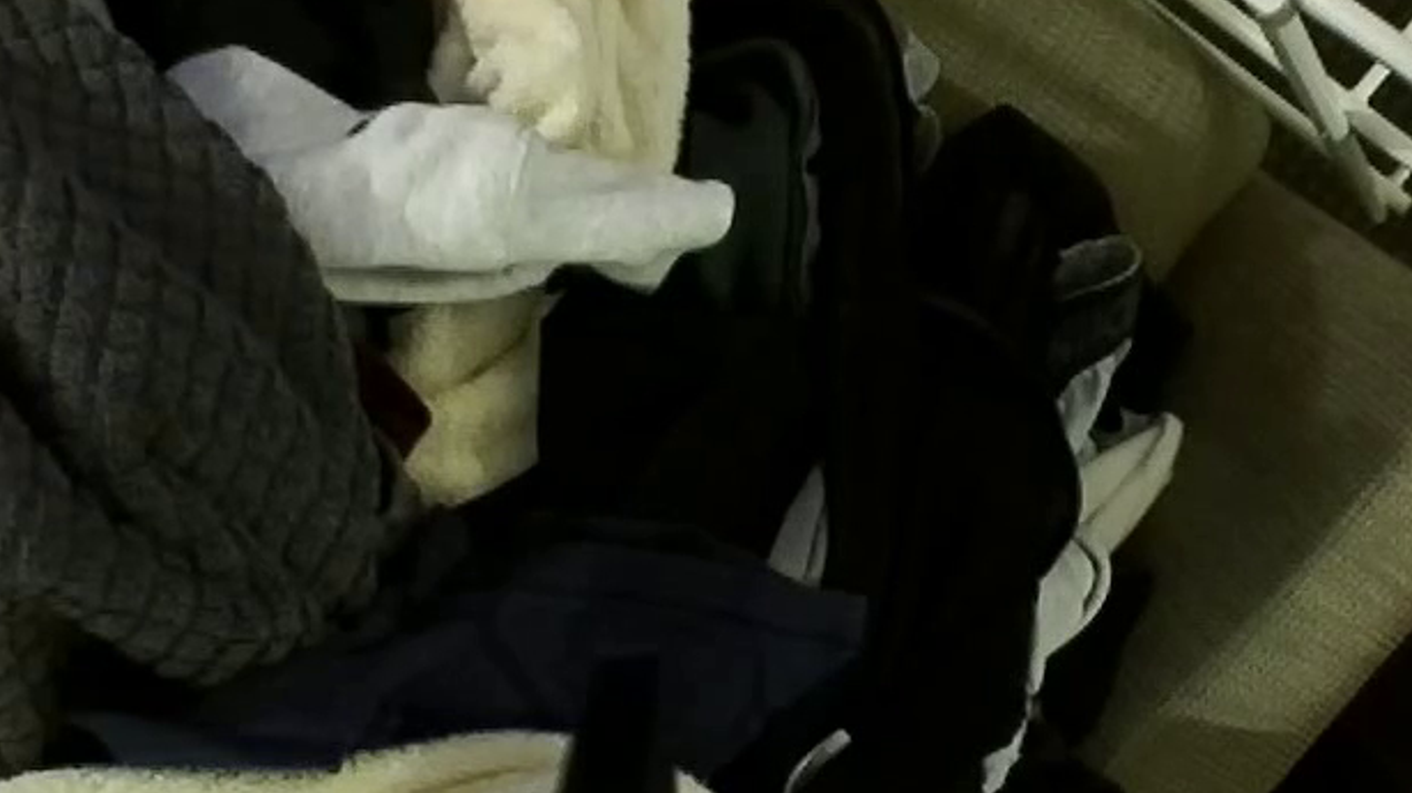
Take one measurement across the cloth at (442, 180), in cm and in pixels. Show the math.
Real span ≈ 7.2 cm
Edge pixels: (414, 301), (460, 106)
Apparent span = √((460 − 414)² + (301 − 106)²) = 200 px
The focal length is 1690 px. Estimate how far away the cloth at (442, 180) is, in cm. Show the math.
Distance = focal length × real span / apparent span = 1690 × 7.2 / 200 = 60.8 cm
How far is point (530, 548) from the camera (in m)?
0.631
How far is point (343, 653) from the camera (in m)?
0.542
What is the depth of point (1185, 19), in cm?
108.5
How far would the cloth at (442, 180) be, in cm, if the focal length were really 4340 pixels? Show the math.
Distance = focal length × real span / apparent span = 4340 × 7.2 / 200 = 156.2 cm
